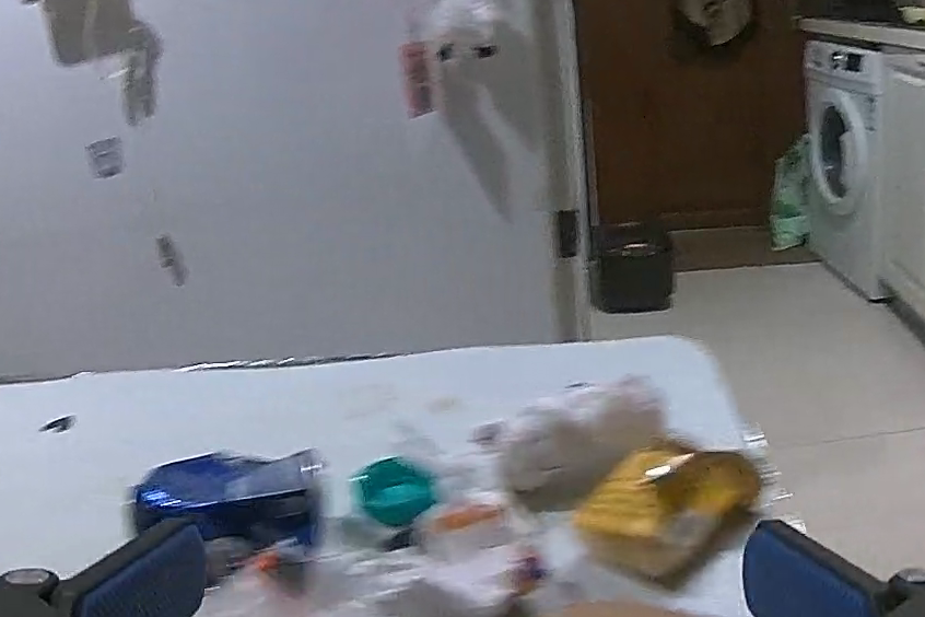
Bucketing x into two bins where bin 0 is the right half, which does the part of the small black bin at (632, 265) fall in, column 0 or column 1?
column 0
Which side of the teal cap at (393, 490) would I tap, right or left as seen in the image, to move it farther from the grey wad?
right
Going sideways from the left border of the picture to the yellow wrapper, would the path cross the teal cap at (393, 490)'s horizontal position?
yes
